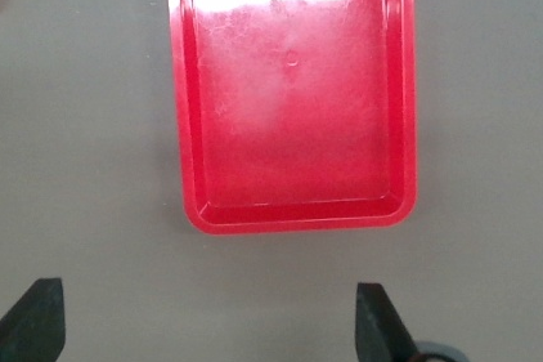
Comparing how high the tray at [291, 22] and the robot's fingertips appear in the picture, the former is higher.
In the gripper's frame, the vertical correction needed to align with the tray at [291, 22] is 0.113 m up.
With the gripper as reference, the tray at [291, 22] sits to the right.
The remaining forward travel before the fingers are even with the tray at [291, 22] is 0.416 m.
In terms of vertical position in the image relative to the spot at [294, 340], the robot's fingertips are further up.
